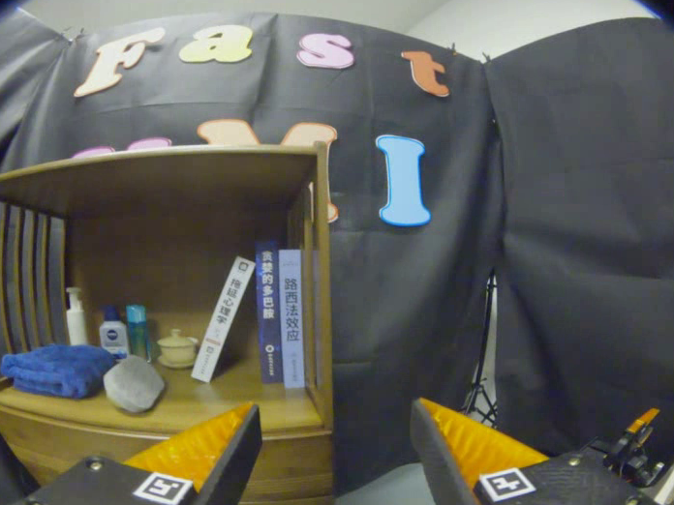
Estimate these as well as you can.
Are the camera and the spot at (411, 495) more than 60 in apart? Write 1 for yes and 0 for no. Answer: 0
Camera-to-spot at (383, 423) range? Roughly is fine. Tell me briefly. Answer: Somewhere near 33 in.
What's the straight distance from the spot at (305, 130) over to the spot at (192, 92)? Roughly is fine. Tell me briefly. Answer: Roughly 15 in in a straight line.
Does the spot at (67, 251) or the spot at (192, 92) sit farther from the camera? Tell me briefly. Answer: The spot at (192, 92) is more distant.
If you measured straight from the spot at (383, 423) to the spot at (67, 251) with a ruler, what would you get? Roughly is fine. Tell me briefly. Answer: Approximately 42 in.
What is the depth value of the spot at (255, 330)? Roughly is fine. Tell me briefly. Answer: Maybe 26 in.
